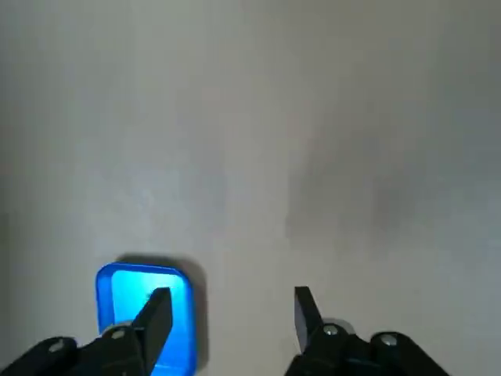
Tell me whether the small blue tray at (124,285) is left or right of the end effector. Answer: Left
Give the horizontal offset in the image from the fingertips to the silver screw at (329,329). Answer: Right by 3.5cm
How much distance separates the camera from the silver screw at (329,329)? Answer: Roughly 10.2cm
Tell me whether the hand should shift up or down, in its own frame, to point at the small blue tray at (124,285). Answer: Down
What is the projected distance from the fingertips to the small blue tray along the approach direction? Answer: Roughly 10.3cm
